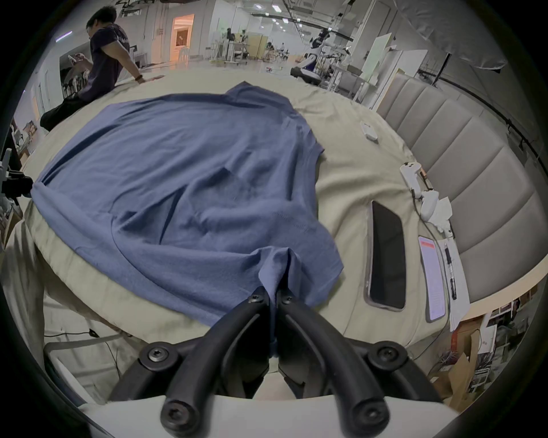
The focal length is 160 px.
[INFO] shallower of the spot at (193,87) and the spot at (188,245): the spot at (188,245)
[INFO] shallower of the spot at (376,271) and the spot at (189,247): the spot at (189,247)
[INFO] shallower of the spot at (221,135) and the spot at (230,225): the spot at (230,225)
[INFO] the spot at (348,230) z distance from camera: 19.3 centimeters
[INFO] the spot at (189,247) / the spot at (376,271) distance: 20.6 centimeters
[INFO] the spot at (193,87) to the spot at (188,245) dist: 54.7 centimeters
[INFO] the spot at (348,230) ↔ the spot at (230,225) distance: 14.3 centimeters
